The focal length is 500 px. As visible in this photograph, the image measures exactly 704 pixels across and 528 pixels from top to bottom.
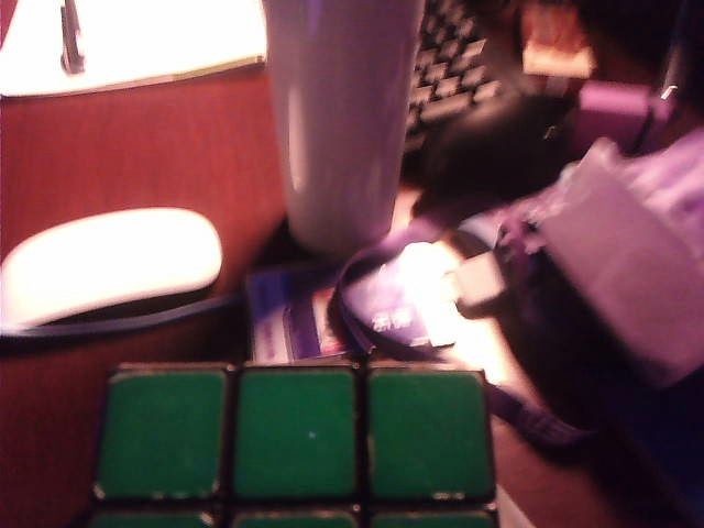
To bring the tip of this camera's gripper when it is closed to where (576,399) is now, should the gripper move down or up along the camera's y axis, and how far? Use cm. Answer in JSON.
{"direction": "down", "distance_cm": 2.7}

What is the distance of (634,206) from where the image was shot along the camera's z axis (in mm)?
207

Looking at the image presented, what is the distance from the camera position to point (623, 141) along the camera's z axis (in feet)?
1.128

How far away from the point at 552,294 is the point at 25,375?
260 mm

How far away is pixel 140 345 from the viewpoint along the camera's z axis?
0.251 m

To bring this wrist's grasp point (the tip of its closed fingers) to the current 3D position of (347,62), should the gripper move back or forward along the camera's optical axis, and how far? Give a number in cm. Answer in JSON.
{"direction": "forward", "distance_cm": 10.2}

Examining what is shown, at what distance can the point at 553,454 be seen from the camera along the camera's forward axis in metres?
0.222

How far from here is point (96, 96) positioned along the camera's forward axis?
0.389 metres

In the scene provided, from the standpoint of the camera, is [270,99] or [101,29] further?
[101,29]

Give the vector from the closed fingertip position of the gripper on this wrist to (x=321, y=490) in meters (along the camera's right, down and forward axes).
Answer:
(0.004, -0.004, -0.023)

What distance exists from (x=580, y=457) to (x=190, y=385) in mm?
201

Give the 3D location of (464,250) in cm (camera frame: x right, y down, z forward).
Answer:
(6.3, -0.7, 29.4)

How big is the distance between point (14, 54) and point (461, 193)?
15.26 inches

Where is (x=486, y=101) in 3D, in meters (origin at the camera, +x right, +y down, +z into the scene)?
(0.079, -0.099, 0.308)

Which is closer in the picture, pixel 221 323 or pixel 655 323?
pixel 655 323

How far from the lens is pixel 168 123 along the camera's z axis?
0.371 meters

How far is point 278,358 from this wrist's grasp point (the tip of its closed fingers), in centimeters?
15.4

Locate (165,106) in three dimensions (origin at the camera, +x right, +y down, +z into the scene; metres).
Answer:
(-0.148, -0.120, 0.385)

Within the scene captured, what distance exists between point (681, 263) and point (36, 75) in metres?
0.454

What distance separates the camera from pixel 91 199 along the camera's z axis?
318 millimetres

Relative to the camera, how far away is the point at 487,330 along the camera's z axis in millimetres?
259

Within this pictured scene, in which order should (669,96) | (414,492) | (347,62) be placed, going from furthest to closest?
(669,96) → (347,62) → (414,492)

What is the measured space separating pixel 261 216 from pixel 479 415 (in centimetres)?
25.4

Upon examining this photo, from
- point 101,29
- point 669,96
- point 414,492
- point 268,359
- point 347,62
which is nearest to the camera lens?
point 414,492

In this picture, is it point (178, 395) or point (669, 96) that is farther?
point (669, 96)

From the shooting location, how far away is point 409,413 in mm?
78

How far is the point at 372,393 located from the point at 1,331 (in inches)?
9.55
